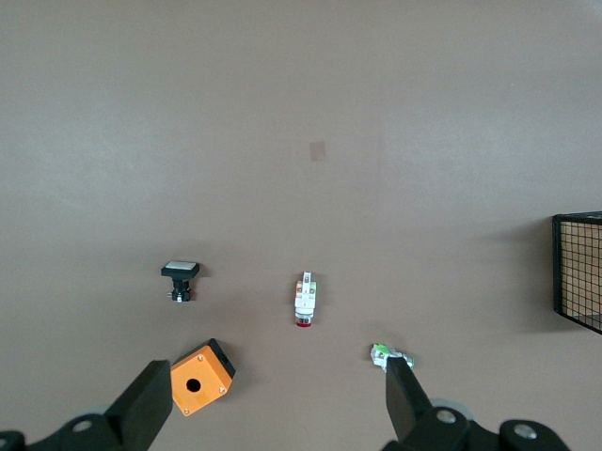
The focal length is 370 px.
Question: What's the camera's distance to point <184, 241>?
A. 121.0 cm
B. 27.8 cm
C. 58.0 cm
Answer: C. 58.0 cm

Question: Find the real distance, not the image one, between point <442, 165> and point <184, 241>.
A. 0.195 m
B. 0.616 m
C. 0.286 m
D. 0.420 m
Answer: D. 0.420 m

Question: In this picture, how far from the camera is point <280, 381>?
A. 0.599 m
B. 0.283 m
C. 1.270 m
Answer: A. 0.599 m

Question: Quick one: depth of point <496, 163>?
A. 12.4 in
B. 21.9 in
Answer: B. 21.9 in

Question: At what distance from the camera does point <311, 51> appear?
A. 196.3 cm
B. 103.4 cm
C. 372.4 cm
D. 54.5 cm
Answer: D. 54.5 cm

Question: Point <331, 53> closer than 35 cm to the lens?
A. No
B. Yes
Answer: A. No

